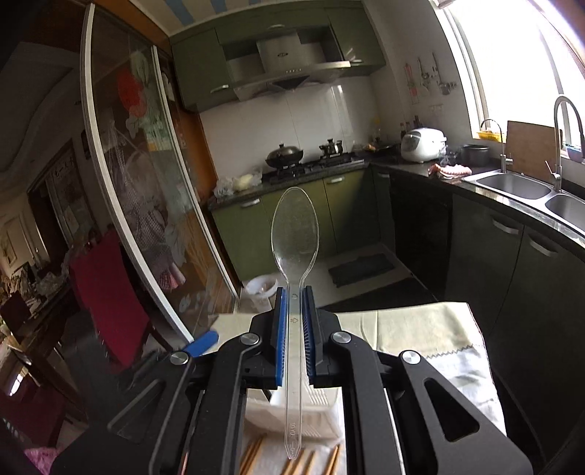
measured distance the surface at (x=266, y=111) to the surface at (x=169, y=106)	0.94 m
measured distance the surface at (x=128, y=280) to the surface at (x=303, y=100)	2.03 m
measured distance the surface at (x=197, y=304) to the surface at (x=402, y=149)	1.59 m
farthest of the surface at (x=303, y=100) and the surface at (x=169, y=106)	the surface at (x=303, y=100)
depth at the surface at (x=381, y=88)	1.64 m
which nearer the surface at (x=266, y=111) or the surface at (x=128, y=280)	the surface at (x=128, y=280)
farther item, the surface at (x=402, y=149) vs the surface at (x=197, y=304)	the surface at (x=402, y=149)
